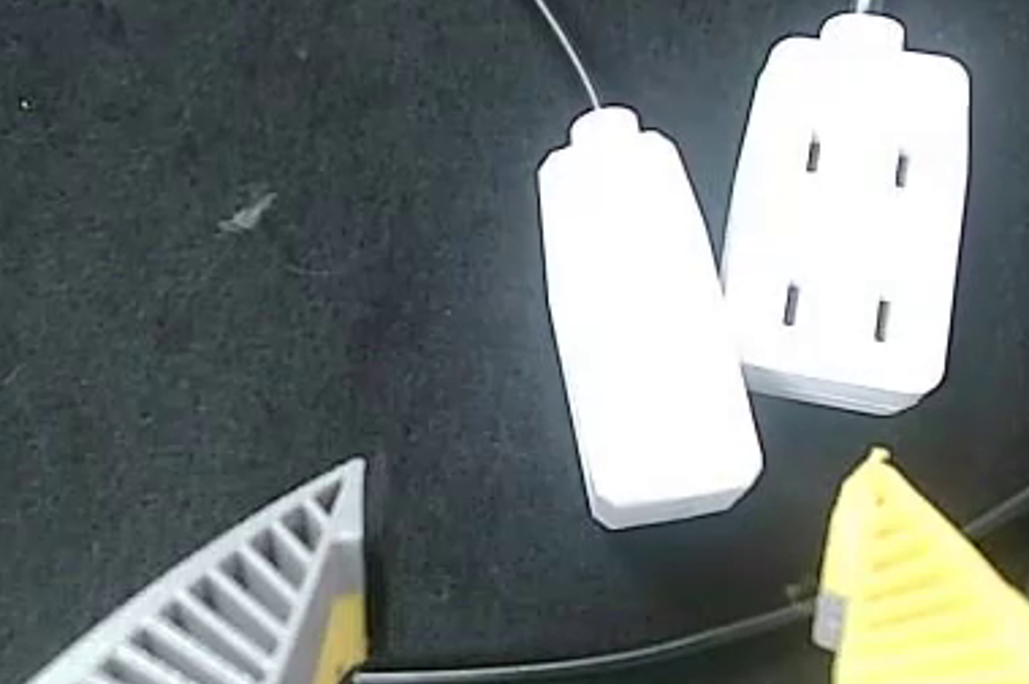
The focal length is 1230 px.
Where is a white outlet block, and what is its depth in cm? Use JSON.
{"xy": [848, 194], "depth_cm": 16.1}
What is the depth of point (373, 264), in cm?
18.1
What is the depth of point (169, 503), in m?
0.17
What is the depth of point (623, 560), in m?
0.17
